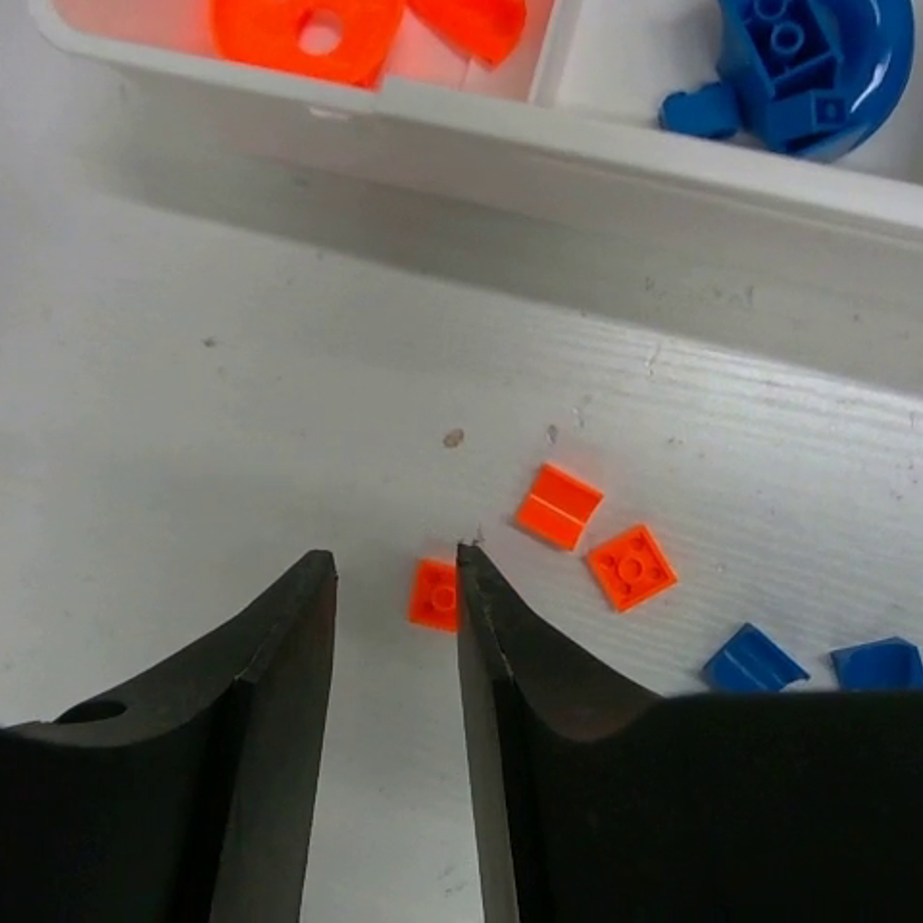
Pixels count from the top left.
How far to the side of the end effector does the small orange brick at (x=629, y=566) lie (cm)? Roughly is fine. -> Right by 6 cm.
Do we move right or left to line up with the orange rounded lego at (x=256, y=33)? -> Left.
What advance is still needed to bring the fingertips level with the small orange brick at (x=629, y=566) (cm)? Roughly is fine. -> 2 cm.
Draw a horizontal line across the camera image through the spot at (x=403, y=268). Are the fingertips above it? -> No.
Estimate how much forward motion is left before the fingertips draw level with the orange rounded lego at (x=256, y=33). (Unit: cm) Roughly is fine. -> 11 cm.
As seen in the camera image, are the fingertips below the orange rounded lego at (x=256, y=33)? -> Yes.
